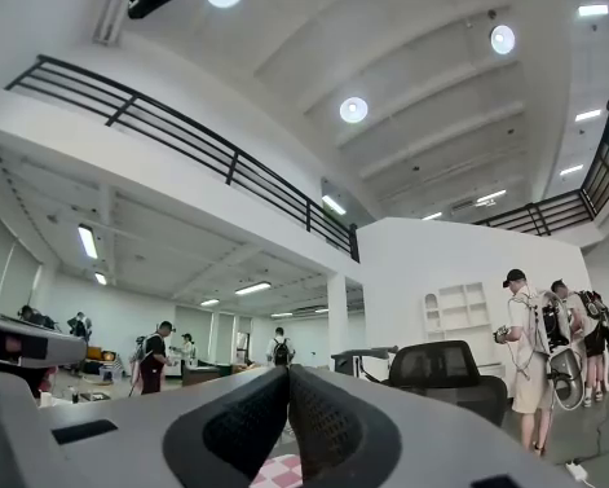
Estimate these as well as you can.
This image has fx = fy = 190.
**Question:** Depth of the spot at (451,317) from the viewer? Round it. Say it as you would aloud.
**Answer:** two hundred fifty-three centimetres

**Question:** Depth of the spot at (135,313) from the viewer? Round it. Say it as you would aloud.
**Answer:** four hundred sixty-six centimetres

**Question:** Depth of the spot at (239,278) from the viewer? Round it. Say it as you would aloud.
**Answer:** four hundred twenty-nine centimetres

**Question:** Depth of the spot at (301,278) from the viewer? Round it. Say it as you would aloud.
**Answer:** four hundred forty-one centimetres

